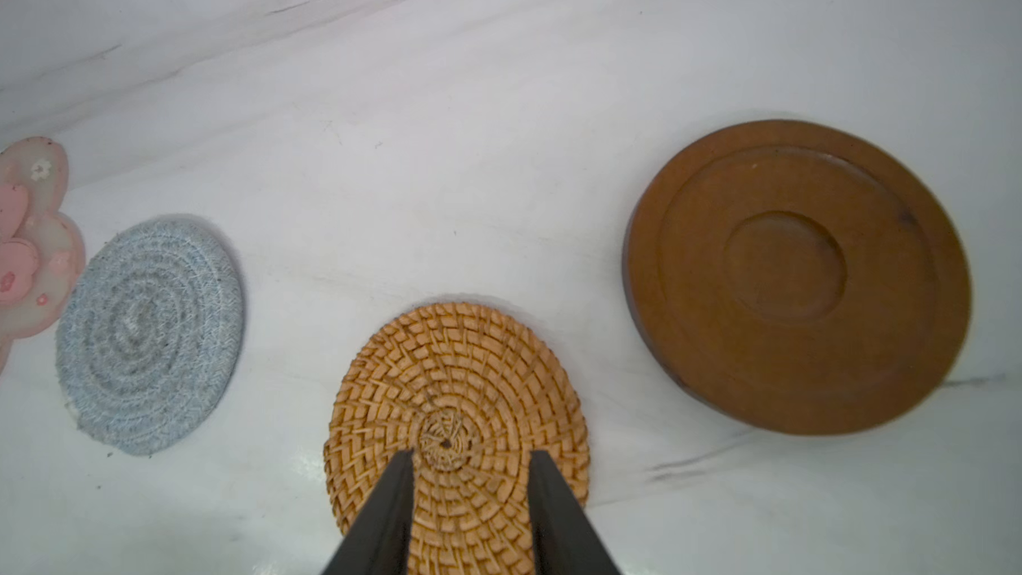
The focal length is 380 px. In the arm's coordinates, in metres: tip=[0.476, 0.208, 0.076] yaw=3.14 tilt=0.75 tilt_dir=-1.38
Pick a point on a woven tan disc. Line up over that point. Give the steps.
Woven tan disc: pixel (456, 456)
Where the gripper would land: (495, 443)
Gap right in the picture ≈ -0.016 m
Gap up in the picture ≈ -0.005 m
Picture right, in the arm's axes = (cos(yaw), sin(yaw)) = (cos(3.14), sin(3.14)) = (-1.000, 0.002)
Picture up, in the arm's axes = (-sin(yaw), cos(yaw)) = (-0.002, -1.000)
Move = gap right × picture right + gap up × picture up = -0.016 × (-1.000, 0.002) + (-0.005) × (-0.002, -1.000) = (0.016, 0.005) m
Target = tip + move = (0.476, 0.208) + (0.016, 0.005) = (0.492, 0.213) m
Length of the move = √(0.016² + 0.005²) = 0.017 m
Lined up before the move (within 0.02 m)? 0.017 < 0.02, so yes
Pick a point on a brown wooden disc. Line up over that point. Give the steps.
Brown wooden disc: pixel (798, 276)
Where the gripper would land: (495, 443)
Gap right in the picture ≈ 0.114 m
Gap up in the picture ≈ 0.058 m
Picture right, in the arm's axes = (cos(yaw), sin(yaw)) = (cos(3.14), sin(3.14)) = (-1.000, 0.002)
Picture up, in the arm's axes = (-sin(yaw), cos(yaw)) = (-0.002, -1.000)
Move = gap right × picture right + gap up × picture up = 0.114 × (-1.000, 0.002) + 0.058 × (-0.002, -1.000) = (-0.114, -0.058) m
Target = tip + move = (0.476, 0.208) + (-0.114, -0.058) = (0.362, 0.150) m
Length of the move = √((-0.114)² + (-0.058)²) = 0.128 m
Lined up before the move (within 0.02 m)? 0.128 ≥ 0.02, so no
